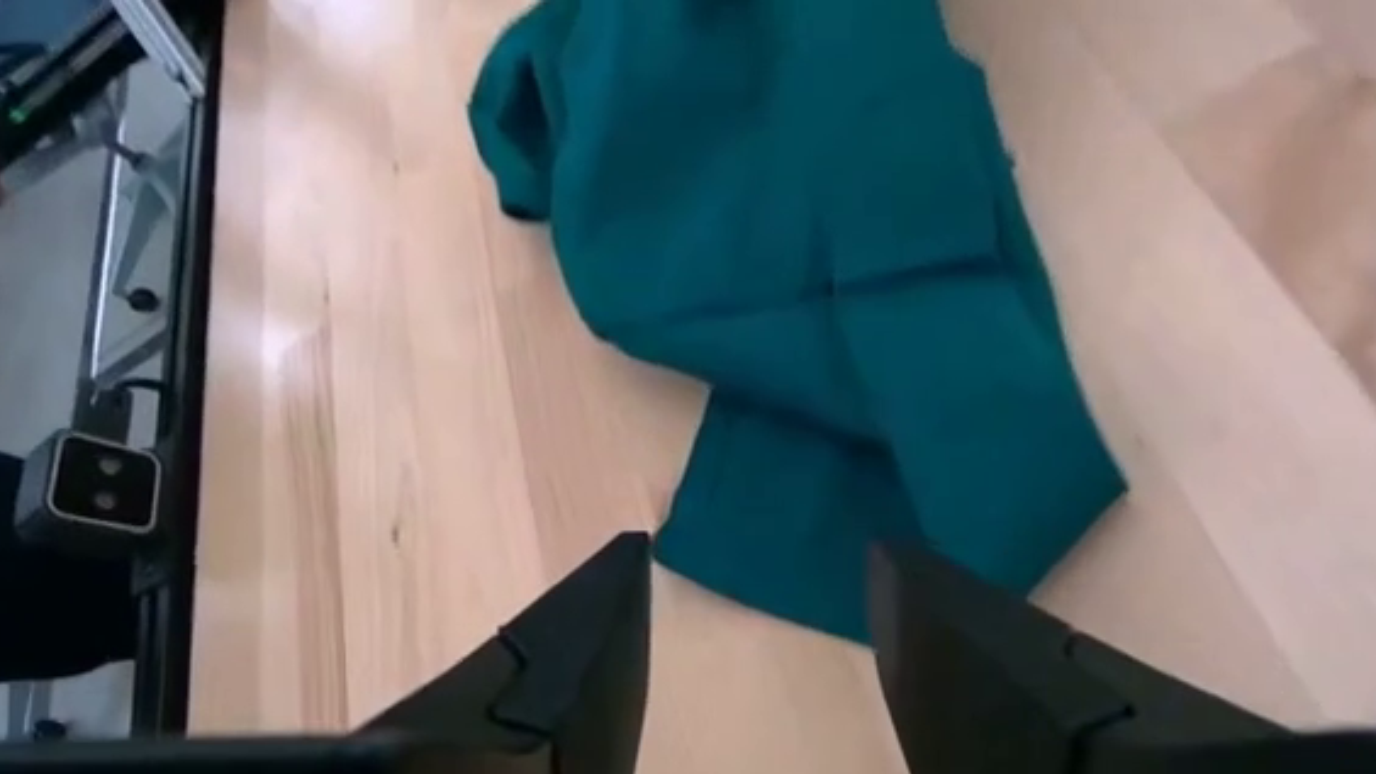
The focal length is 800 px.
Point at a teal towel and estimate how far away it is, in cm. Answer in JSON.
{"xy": [797, 239], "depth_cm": 25.4}
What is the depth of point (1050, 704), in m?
0.06
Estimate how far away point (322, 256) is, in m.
0.41
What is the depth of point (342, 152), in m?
0.43
